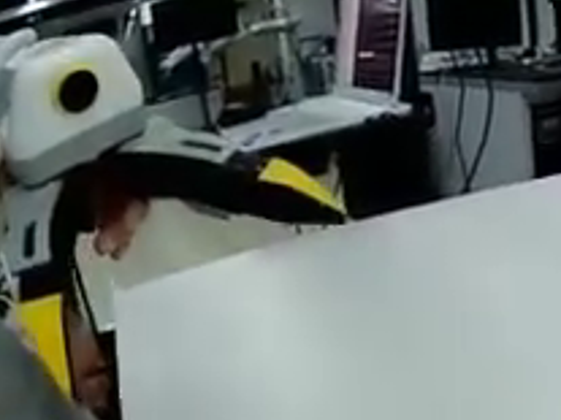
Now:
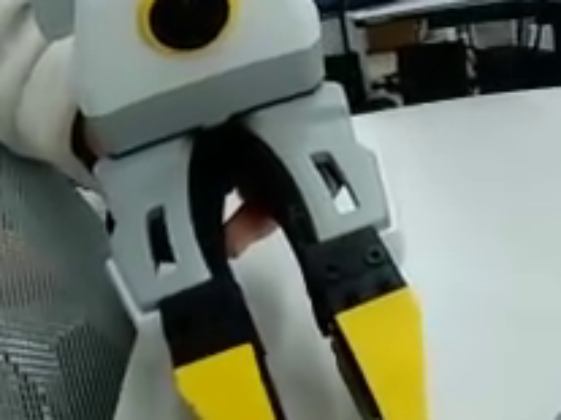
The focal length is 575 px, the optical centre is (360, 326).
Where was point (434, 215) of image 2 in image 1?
[326, 370]
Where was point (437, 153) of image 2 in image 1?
[319, 299]
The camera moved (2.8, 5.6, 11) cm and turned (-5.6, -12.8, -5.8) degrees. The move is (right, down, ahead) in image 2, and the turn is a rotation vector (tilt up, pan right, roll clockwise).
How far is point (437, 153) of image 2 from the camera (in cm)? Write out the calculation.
Match in image 1: (319, 299)
Lens distortion: too large to triangulate
Depth by eye: about 41.3 cm
